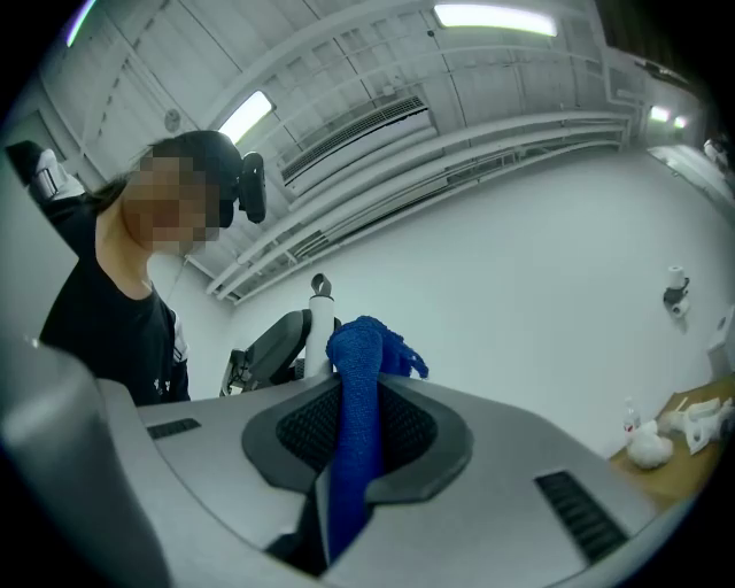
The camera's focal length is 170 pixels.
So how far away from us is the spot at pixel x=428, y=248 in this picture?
The camera is separated from the spot at pixel x=428, y=248 by 1176 mm.
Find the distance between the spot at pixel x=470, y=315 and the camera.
The z-distance from the camera to the spot at pixel x=470, y=315 is 791 mm.
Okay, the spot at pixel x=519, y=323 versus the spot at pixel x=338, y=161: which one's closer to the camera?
Comparing how far the spot at pixel x=519, y=323 and the spot at pixel x=338, y=161 are from the camera, the nearer is the spot at pixel x=519, y=323.
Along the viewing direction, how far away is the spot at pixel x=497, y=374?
The camera sees the spot at pixel x=497, y=374 at a depth of 579 mm.
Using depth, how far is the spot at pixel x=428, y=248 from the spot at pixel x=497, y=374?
Measured in 3D, the distance from the spot at pixel x=428, y=248 to the spot at pixel x=497, y=374 is 890 mm.
